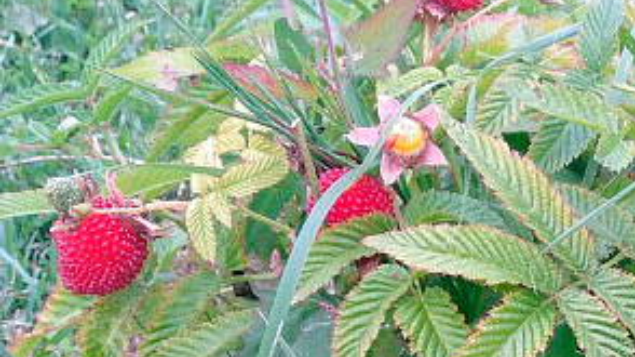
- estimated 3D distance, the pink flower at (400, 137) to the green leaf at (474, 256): 42 millimeters
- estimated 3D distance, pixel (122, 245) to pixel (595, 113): 136 millimeters
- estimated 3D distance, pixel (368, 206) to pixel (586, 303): 71 millimeters
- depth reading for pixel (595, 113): 466 millimeters
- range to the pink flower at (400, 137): 458 millimeters
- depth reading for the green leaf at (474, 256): 441 millimeters
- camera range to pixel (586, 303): 444 millimeters
